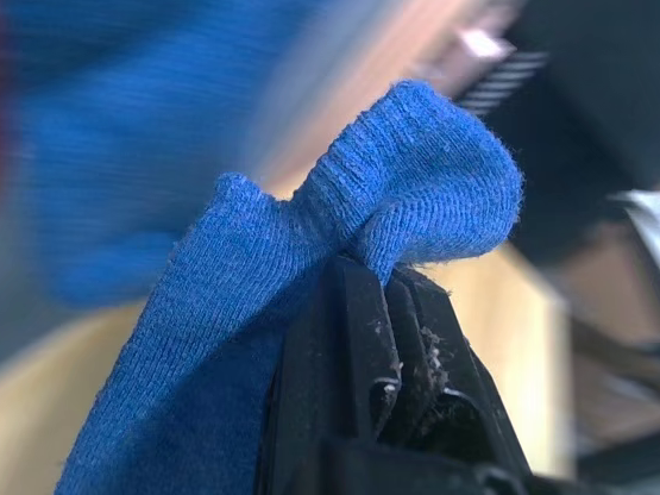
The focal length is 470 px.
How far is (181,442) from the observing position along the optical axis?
89mm

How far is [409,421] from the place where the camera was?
0.06 m

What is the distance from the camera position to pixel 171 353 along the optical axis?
93 mm

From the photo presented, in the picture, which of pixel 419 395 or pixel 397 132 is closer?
pixel 419 395

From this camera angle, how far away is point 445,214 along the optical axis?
9.5 cm

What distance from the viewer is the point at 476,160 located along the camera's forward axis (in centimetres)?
9.6

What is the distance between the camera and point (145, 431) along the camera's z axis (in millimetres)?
89

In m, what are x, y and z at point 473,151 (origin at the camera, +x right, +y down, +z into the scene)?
(0.029, -0.020, 0.096)

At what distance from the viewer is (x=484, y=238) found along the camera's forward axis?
0.10 m

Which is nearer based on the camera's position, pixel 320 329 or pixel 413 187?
pixel 320 329

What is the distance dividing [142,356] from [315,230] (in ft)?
0.14

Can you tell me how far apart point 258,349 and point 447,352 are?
1.72 inches

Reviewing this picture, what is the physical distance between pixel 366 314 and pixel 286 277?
0.04 meters

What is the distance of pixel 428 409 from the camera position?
6.3cm

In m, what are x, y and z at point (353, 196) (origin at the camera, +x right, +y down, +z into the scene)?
(0.005, -0.010, 0.095)

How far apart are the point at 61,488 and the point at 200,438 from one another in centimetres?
3.0

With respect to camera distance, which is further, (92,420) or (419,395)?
(92,420)

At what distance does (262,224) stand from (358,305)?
1.64 inches

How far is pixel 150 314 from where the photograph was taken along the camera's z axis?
9.8 cm

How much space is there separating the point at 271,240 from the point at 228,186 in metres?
0.02

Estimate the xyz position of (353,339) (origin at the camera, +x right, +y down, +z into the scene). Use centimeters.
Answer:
(0.3, 1.2, 6.2)
